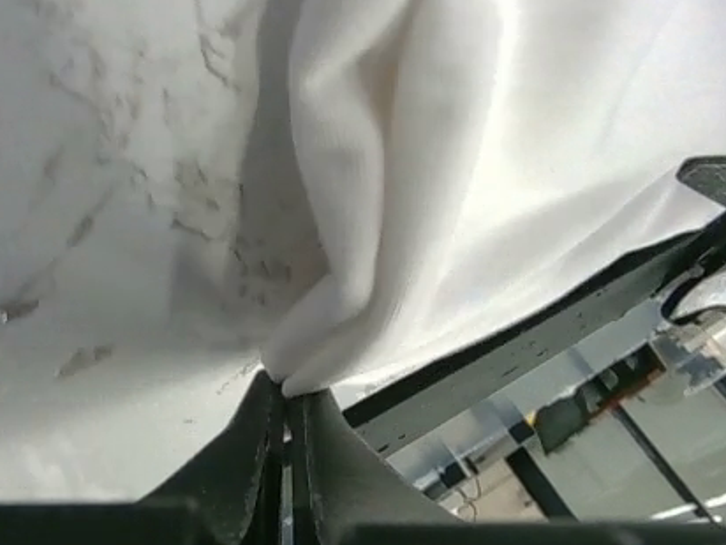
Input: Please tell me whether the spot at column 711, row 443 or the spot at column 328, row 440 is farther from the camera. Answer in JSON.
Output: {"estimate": "spot at column 711, row 443"}
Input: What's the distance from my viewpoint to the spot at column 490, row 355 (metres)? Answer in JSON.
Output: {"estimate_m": 0.341}
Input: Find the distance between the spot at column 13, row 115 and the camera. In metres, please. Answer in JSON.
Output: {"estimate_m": 0.063}
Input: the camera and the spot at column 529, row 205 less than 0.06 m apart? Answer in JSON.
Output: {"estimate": false}
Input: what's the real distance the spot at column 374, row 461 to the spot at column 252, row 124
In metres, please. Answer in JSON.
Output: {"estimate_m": 0.047}
